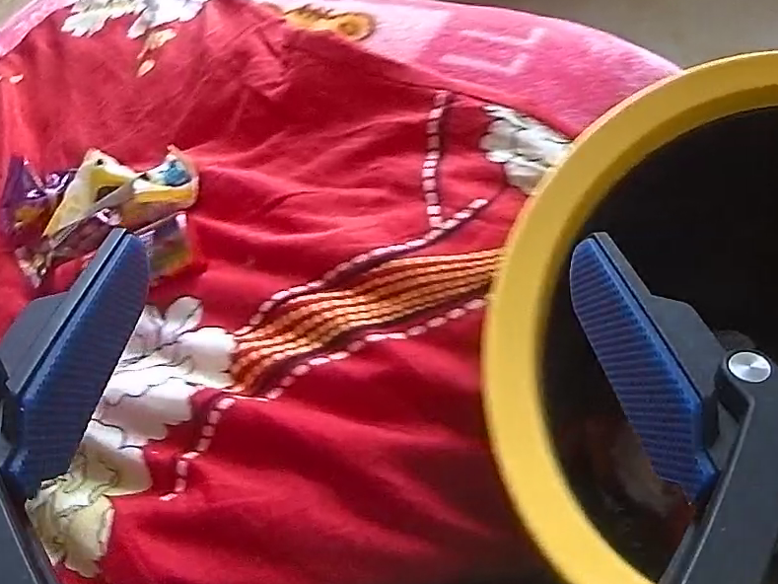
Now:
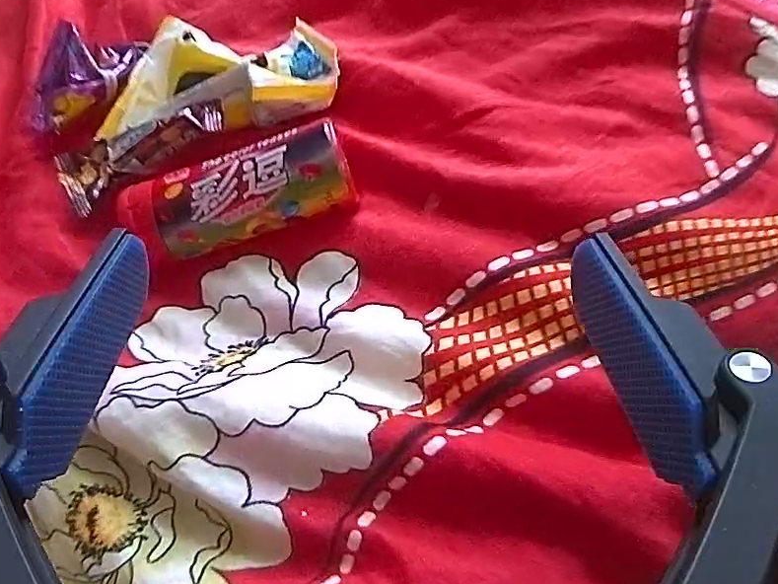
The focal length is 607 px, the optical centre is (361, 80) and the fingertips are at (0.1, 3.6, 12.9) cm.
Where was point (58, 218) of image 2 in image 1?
[19, 290]
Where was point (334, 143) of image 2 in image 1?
[184, 227]
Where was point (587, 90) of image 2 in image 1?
[361, 176]
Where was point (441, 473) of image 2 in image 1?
[231, 422]
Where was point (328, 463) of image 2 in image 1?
[167, 418]
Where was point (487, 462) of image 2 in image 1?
[262, 416]
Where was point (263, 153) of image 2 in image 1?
[140, 235]
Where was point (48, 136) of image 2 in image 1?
[12, 236]
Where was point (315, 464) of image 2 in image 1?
[159, 419]
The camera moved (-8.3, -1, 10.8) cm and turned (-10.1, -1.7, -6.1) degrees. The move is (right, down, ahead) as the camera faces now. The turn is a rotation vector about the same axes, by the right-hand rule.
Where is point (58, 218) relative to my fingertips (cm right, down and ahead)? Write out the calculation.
Same point in image 1: (19, 290)
Lens distortion: too large to triangulate
Depth ≈ 24.2 cm
Right of the camera ≈ -13.5 cm
Down from the camera ≈ 6.2 cm
From the fingertips = (right, down, depth) − fingertips = (-13.5, 6.2, 24.2) − (0.1, 3.6, 12.9) = (-13.6, 2.6, 11.3) cm
Would closing now pinch that exact spot? no
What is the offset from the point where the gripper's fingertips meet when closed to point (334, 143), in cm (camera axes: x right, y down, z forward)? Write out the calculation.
Same point in image 1: (184, 227)
Lens distortion: too large to triangulate
Depth ≈ 21.6 cm
Right of the camera = (x − centre x) × depth ÷ focal length = (334 − 361) × 21.6 ÷ 607 = -1.0 cm
Down from the camera = (y − centre y) × depth ÷ focal length = (143 − 80) × 21.6 ÷ 607 = 2.2 cm
From the fingertips = (right, down, depth) − fingertips = (-1.0, 2.2, 21.6) − (0.1, 3.6, 12.9) = (-1.1, -1.4, 8.7) cm
Would closing now pinch that exact spot? no
